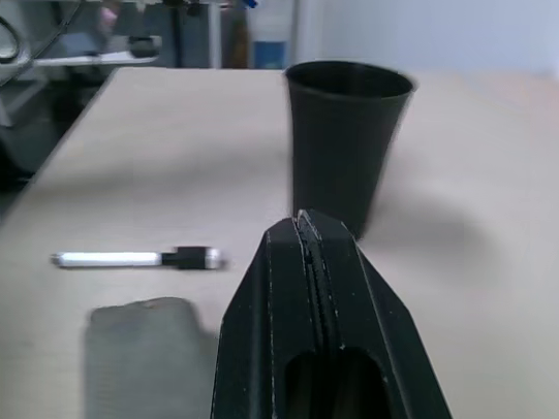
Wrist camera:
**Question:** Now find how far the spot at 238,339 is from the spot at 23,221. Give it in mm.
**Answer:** ~284 millimeters

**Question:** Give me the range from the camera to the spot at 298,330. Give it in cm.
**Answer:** ~6.1 centimeters

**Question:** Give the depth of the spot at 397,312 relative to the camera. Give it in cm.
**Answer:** ~6.7 centimeters

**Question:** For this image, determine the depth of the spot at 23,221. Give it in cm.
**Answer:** ~28.3 centimeters

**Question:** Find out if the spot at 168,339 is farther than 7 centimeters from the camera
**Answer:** yes

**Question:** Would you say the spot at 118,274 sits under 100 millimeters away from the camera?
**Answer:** no

